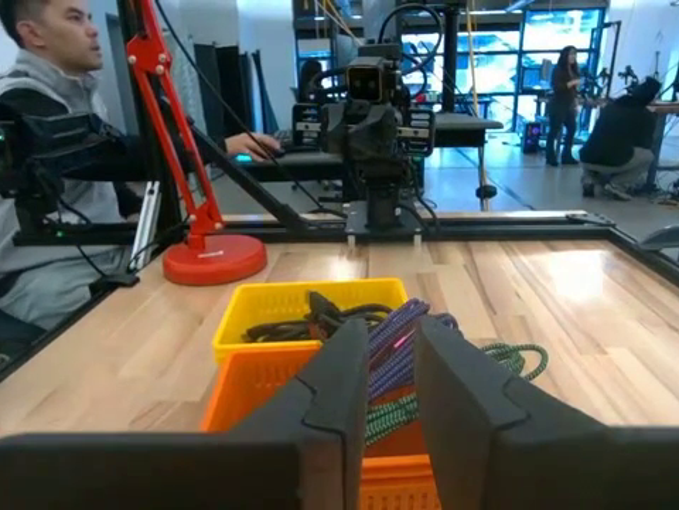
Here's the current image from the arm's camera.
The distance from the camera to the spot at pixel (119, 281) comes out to 62 cm.
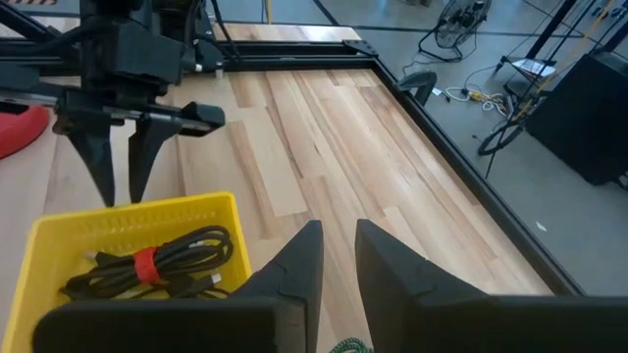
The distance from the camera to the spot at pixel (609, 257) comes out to 160 cm.
